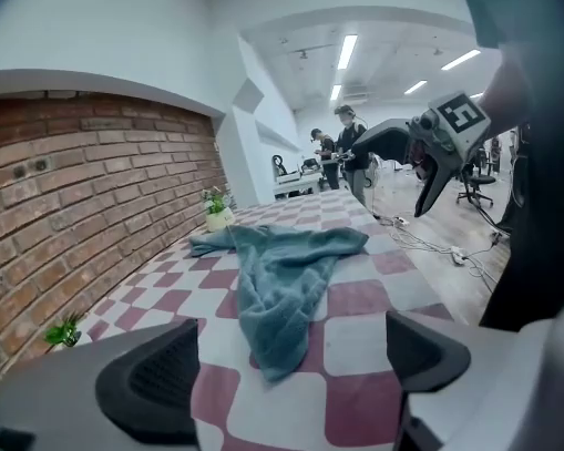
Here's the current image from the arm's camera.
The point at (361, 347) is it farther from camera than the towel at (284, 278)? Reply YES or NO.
NO
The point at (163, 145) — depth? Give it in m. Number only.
0.705
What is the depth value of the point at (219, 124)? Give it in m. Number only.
1.114
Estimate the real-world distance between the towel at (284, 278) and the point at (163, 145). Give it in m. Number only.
0.883
